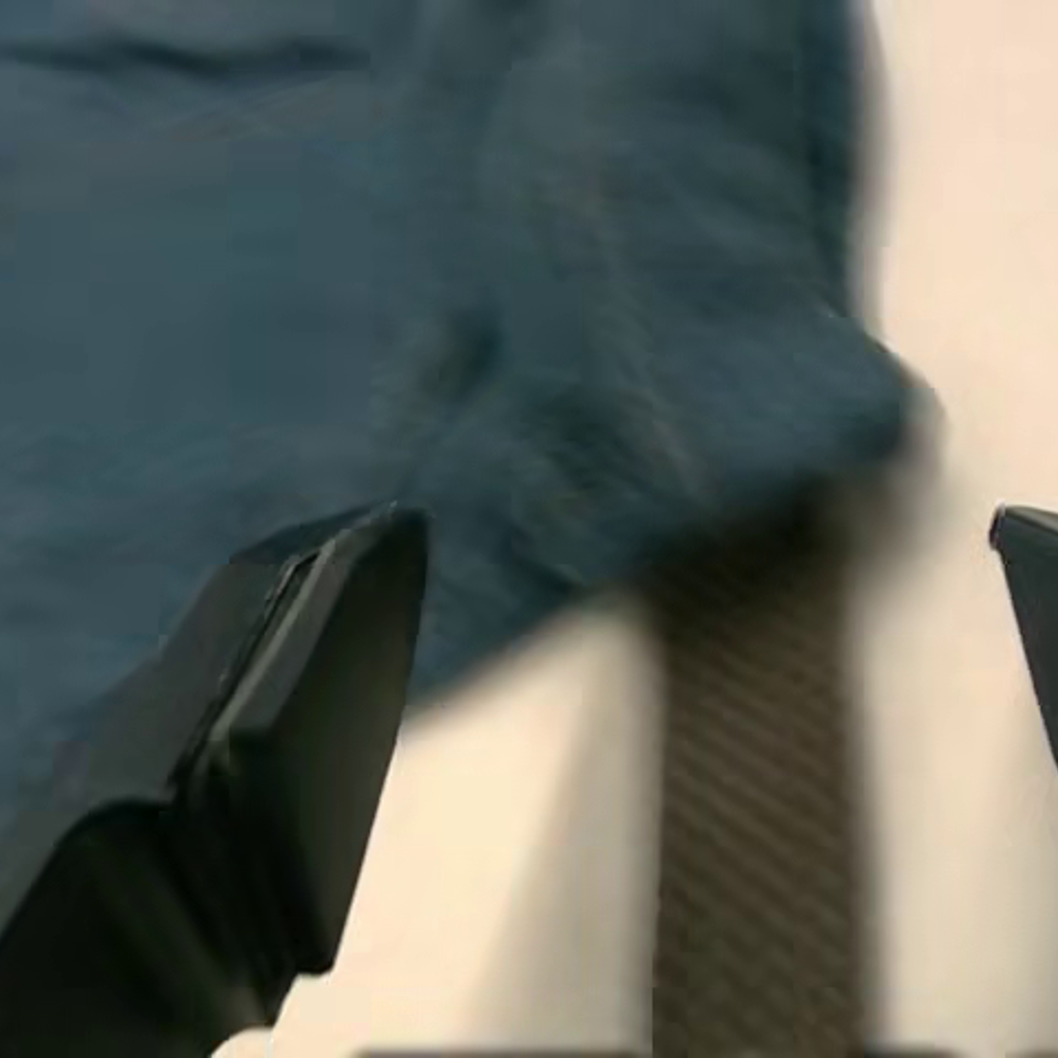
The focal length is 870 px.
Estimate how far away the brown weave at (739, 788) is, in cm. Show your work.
Actual size: about 2.4 cm
Endpoints: (665, 789), (848, 788)
Size in the image = sqrt((848 - 665)^2 + (789 - 788)^2) = 183 px
Depth = focal length * actual size / size in the image = 870 * 2.4 / 183 = 11.4 cm
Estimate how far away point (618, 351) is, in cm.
12.1
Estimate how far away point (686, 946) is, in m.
0.11
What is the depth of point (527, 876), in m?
0.12
